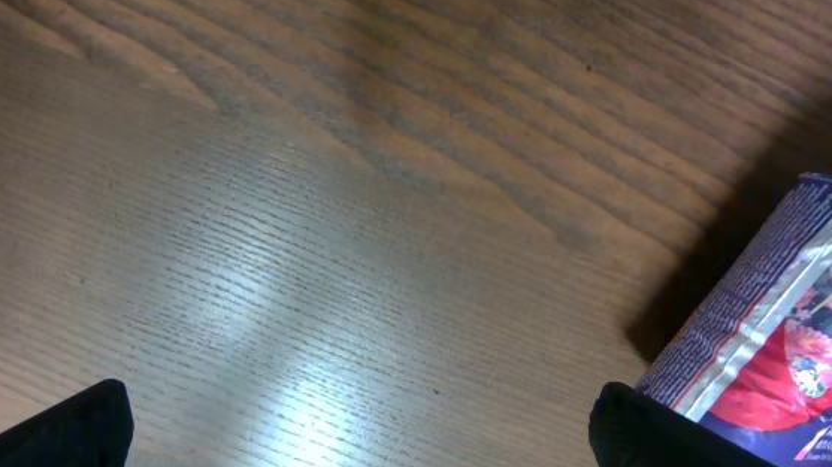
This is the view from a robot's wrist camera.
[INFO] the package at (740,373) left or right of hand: Right
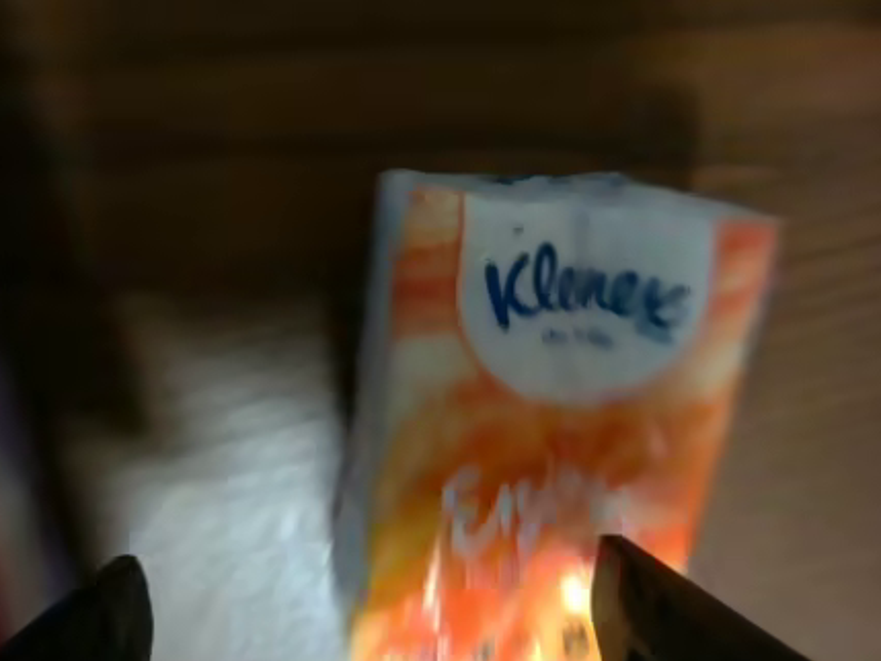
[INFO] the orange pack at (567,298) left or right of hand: Right
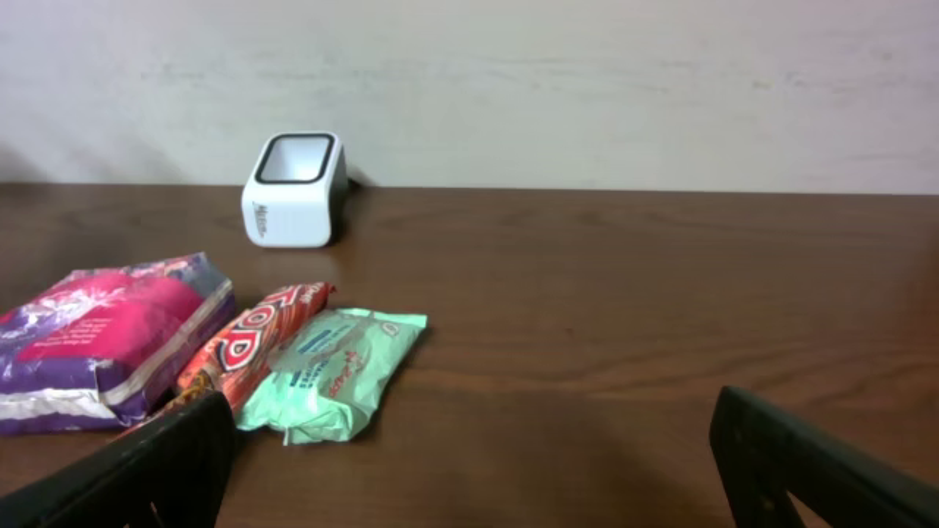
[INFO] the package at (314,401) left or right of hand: Left
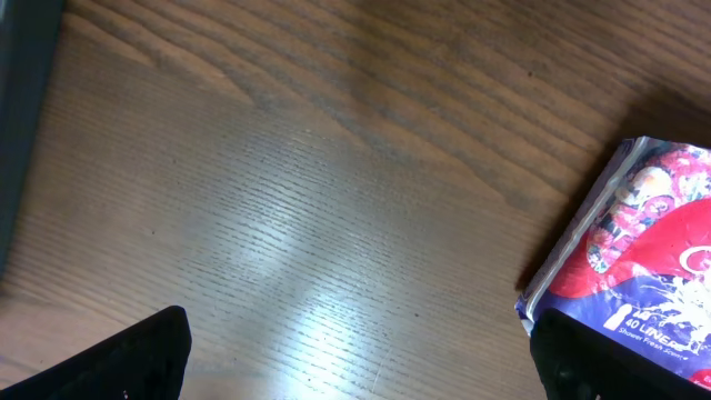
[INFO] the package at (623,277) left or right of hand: Right
